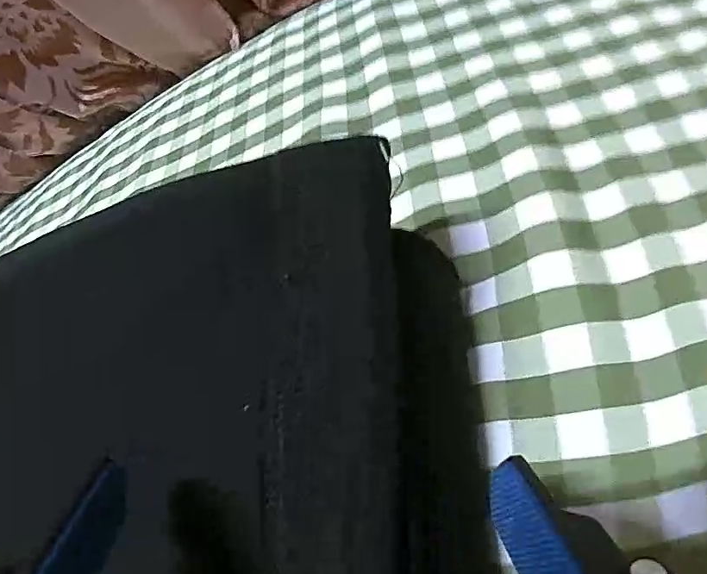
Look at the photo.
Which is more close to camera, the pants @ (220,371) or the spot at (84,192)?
The pants @ (220,371).
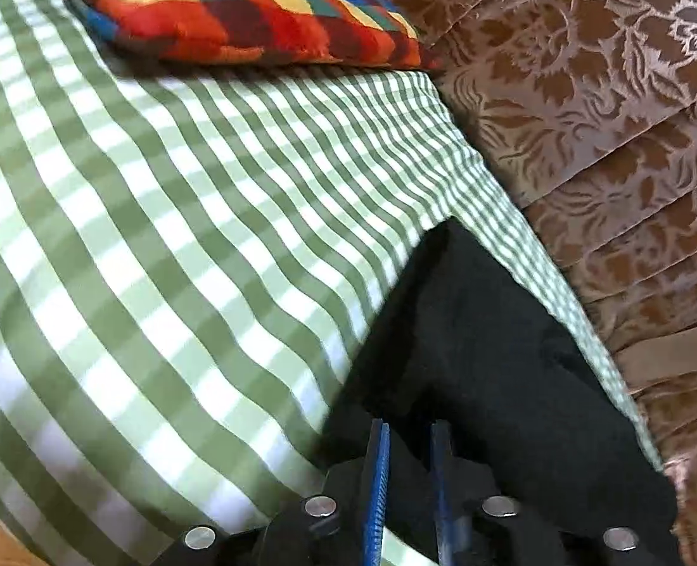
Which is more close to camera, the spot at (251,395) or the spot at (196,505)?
The spot at (196,505).
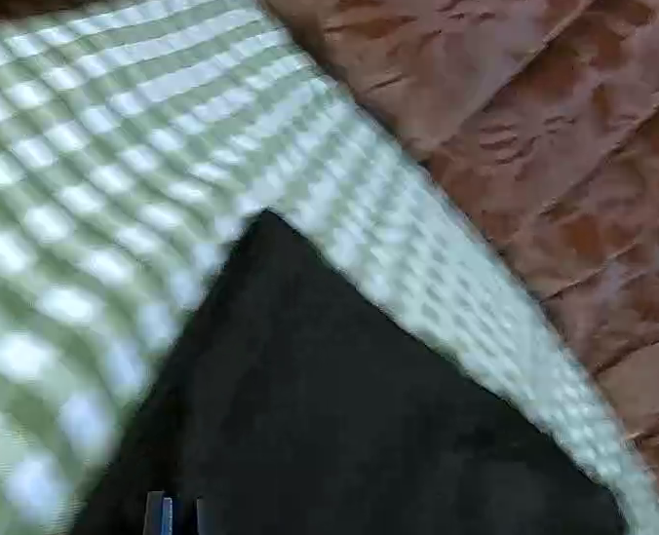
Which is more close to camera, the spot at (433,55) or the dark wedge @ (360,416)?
The dark wedge @ (360,416).
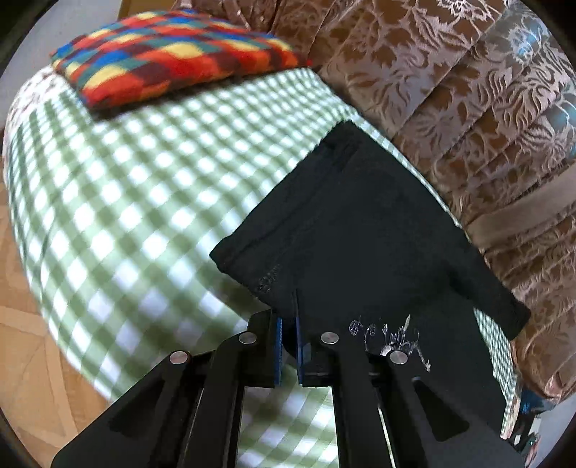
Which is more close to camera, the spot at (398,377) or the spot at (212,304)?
The spot at (398,377).
